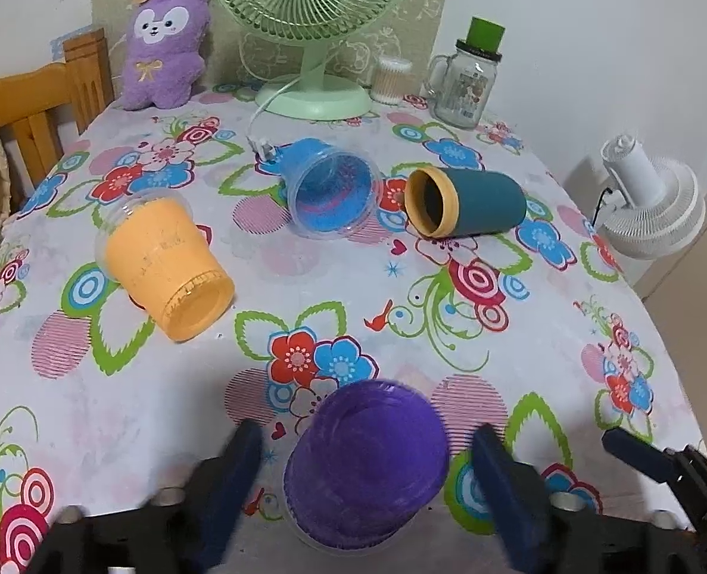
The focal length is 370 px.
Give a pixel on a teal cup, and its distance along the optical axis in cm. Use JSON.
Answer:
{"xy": [470, 202], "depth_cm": 29.6}

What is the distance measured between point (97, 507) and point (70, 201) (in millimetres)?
314

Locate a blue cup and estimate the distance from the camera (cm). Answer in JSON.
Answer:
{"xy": [333, 190], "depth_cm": 33.7}

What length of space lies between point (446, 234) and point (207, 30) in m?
0.528

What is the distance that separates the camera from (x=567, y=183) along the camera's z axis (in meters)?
0.803

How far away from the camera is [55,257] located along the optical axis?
0.250 meters

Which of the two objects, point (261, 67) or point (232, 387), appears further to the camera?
point (261, 67)

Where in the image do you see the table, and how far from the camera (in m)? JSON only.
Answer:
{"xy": [133, 437], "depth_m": 0.173}

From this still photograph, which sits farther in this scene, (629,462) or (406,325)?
(406,325)

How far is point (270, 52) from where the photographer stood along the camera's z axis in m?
0.523

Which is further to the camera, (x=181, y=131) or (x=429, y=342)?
(x=181, y=131)

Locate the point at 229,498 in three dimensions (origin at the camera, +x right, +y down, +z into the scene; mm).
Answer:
(-31, 50, 74)

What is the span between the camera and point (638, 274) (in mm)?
1041

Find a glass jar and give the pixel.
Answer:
[467,80]

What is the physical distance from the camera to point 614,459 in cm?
20.3

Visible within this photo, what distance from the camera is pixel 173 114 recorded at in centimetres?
44.5

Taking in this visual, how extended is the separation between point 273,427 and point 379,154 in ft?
1.105

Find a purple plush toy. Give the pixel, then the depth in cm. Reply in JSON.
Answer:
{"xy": [166, 47], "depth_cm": 39.6}

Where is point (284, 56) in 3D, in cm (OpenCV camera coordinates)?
(-11.9, -40.1, 53.3)

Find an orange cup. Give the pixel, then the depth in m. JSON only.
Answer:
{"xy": [169, 265], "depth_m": 0.191}

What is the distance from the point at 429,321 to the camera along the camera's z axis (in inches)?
10.33

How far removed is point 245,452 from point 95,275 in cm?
24.5

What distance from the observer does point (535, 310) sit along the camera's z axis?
28.9 cm
